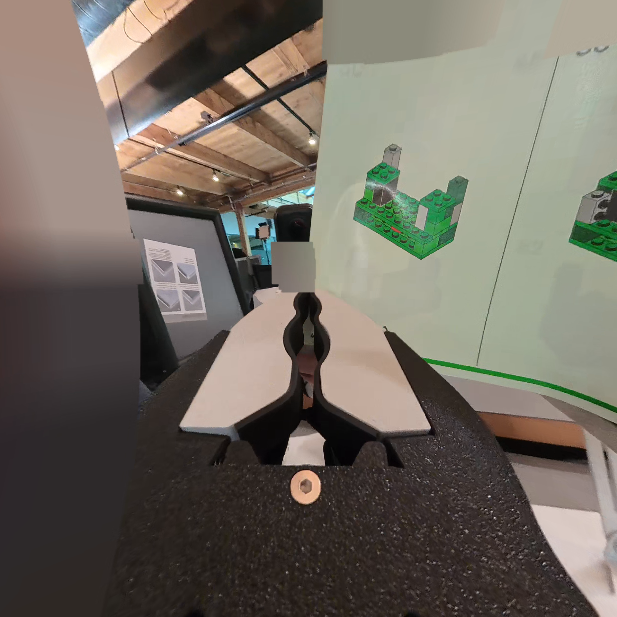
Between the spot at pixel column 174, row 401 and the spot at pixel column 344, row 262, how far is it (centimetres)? My estimate is 9.4 centimetres.
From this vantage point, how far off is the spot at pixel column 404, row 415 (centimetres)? 6.7 centimetres, roughly.
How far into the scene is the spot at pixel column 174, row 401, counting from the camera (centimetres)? Close to 6.9 centimetres.
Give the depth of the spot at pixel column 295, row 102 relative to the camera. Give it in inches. Approximately 151.5 inches.
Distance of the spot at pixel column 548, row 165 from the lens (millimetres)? It's 109 millimetres away.
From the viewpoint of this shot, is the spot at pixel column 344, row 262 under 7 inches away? Yes.
